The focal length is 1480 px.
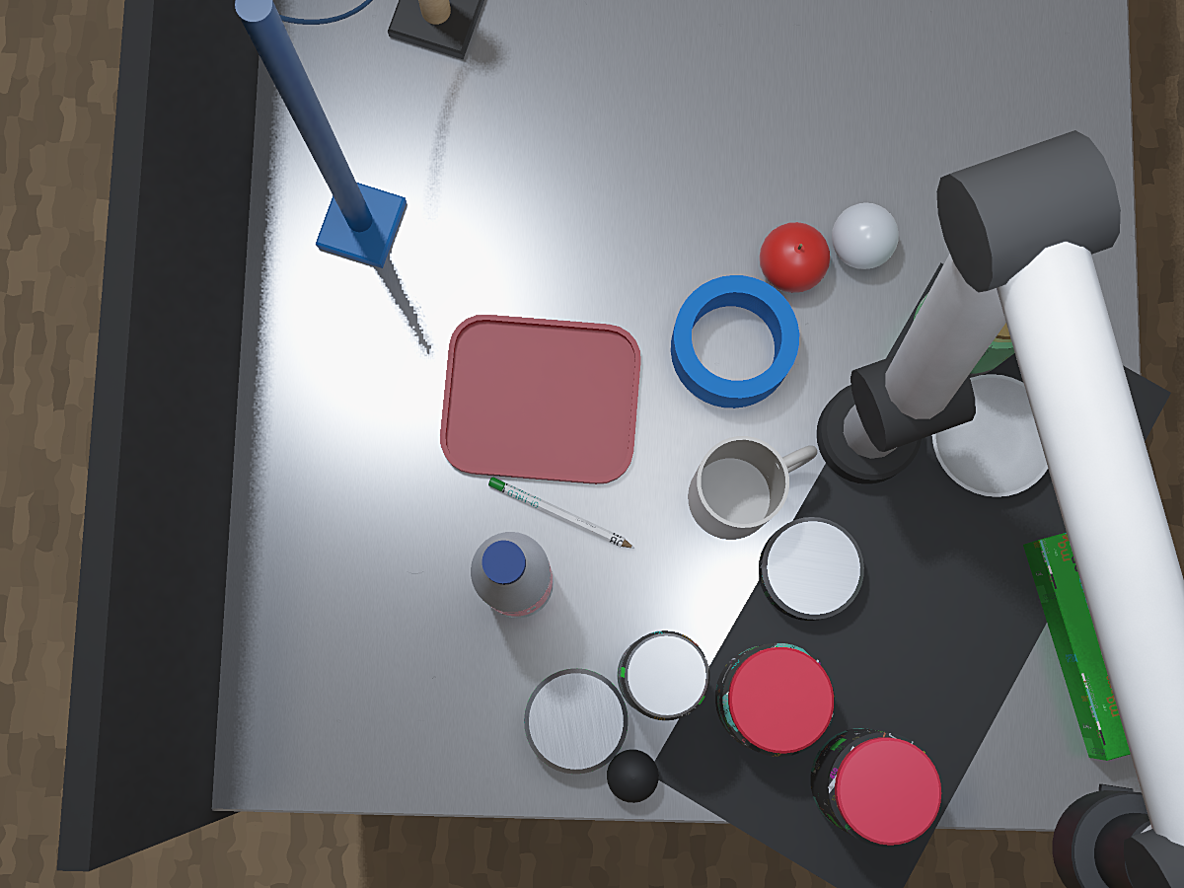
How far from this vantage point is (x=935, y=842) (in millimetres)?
2107

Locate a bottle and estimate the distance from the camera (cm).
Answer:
(512, 574), 102.5 cm

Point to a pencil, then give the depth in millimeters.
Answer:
(558, 513), 1255 millimeters

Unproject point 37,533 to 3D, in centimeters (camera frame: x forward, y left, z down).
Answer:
(216.9, 81.5, 13.1)

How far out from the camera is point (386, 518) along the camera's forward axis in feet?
4.141

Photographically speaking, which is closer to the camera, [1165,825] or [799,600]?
[1165,825]

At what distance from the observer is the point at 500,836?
6.908 feet

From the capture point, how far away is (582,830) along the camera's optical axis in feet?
6.914

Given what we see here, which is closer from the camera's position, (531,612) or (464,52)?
(531,612)

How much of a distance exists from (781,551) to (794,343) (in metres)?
0.174

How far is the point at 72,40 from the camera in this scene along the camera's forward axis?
2.288 m

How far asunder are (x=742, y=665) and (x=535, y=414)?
28.6 cm

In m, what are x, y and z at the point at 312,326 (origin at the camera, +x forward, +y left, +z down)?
(1.288, 0.244, -0.103)

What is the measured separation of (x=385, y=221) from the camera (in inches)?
50.69

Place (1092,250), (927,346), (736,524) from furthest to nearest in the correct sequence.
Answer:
(736,524) > (927,346) > (1092,250)

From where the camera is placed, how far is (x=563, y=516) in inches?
49.40

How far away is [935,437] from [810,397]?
0.112 m

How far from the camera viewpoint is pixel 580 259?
129.9cm

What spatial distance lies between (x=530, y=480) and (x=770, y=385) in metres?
0.220
